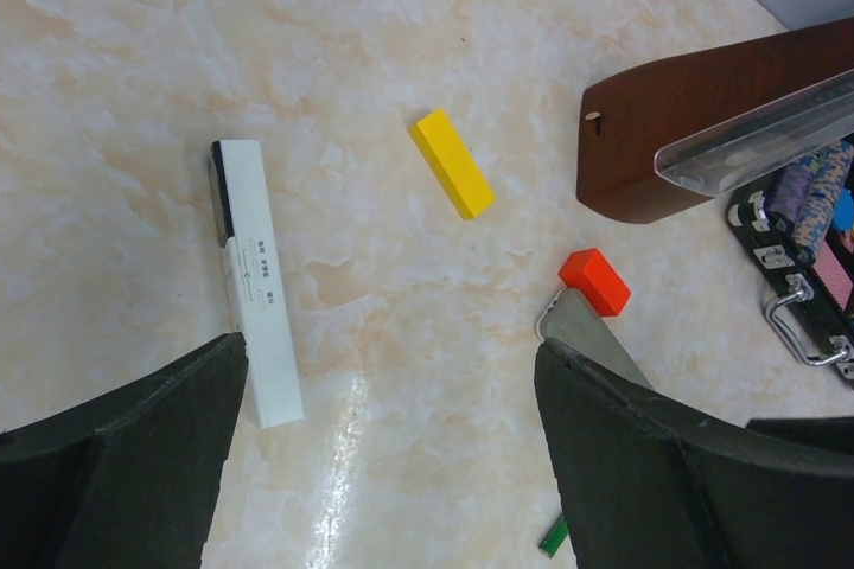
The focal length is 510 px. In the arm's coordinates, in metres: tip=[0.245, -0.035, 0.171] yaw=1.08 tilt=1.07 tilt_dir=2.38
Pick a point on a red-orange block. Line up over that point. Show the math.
Red-orange block: pixel (588, 273)
Spot straight below the gripper: (272, 353)
Error right in the image ≈ 0.235 m
Error up in the image ≈ 0.060 m
Image right, in the arm's axes = (cos(yaw), sin(yaw)) = (cos(1.08), sin(1.08)) = (0.471, 0.882)
Image up, in the arm's axes = (-sin(yaw), cos(yaw)) = (-0.882, 0.471)
Move = error right × image right + error up × image up = 0.235 × (0.471, 0.882) + 0.060 × (-0.882, 0.471) = (0.058, 0.236) m
Goal = tip + move = (0.245, -0.035) + (0.058, 0.236) = (0.303, 0.201) m
Length of the move = √(0.058² + 0.236²) = 0.243 m
Lined up already (within 0.02 m)? 0.243 ≥ 0.02, so no
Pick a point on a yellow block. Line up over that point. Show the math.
Yellow block: pixel (434, 135)
Spot straight below the gripper: (272, 353)
Error right in the image ≈ 0.109 m
Error up in the image ≈ 0.147 m
Image right, in the arm's axes = (cos(yaw), sin(yaw)) = (cos(1.08), sin(1.08)) = (0.471, 0.882)
Image up, in the arm's axes = (-sin(yaw), cos(yaw)) = (-0.882, 0.471)
Move = error right × image right + error up × image up = 0.109 × (0.471, 0.882) + 0.147 × (-0.882, 0.471) = (-0.078, 0.165) m
Goal = tip + move = (0.245, -0.035) + (-0.078, 0.165) = (0.167, 0.130) m
Length of the move = √((-0.078)² + 0.165²) = 0.183 m
Lined up already (within 0.02 m)? 0.183 ≥ 0.02, so no
